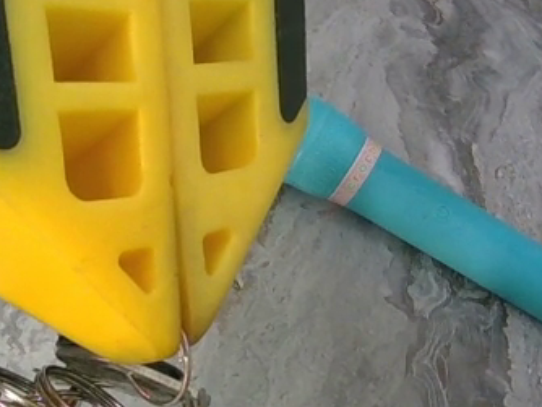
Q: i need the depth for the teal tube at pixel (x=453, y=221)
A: Around 32.0 centimetres.
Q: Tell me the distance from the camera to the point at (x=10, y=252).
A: Around 7.0 centimetres.
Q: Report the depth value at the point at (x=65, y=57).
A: Around 7.2 centimetres.
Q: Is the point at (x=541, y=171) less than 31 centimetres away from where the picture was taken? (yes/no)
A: No.
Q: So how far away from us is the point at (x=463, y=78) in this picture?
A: Around 45.5 centimetres.
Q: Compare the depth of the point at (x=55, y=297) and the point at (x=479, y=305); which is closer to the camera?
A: The point at (x=55, y=297).
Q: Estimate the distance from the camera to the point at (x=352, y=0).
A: Around 47.0 centimetres.
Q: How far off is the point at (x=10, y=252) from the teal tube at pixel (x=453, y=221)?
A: Around 27.6 centimetres.
